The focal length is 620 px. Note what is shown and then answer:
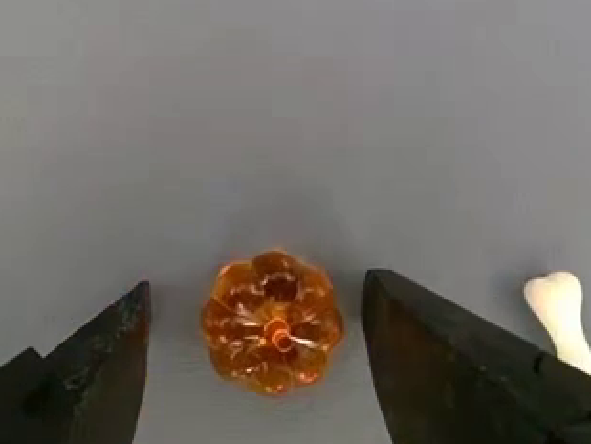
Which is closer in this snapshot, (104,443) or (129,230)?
(104,443)

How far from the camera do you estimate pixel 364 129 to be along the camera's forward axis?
11.0 cm

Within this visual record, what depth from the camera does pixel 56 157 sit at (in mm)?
98

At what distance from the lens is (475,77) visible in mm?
114

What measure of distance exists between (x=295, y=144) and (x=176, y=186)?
0.02m

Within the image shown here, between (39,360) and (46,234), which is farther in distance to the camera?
(46,234)

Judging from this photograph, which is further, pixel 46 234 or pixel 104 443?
pixel 46 234

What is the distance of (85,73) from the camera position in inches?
3.85

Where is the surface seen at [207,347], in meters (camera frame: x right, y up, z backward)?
(-0.015, -0.021, -0.106)

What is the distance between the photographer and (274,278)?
0.11 metres

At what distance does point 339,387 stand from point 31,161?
66 mm

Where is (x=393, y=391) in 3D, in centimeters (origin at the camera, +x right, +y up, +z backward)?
(1.4, -2.5, -9.7)

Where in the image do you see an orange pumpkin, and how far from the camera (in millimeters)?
(274, 322), 107 millimeters

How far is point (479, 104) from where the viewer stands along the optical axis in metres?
0.12

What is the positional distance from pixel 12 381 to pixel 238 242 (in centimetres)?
5.2

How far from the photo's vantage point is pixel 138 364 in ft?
0.29

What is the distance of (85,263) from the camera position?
3.98 inches

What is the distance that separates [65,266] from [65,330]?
1.1 cm

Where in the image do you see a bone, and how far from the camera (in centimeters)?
(563, 318), 11.6 centimeters
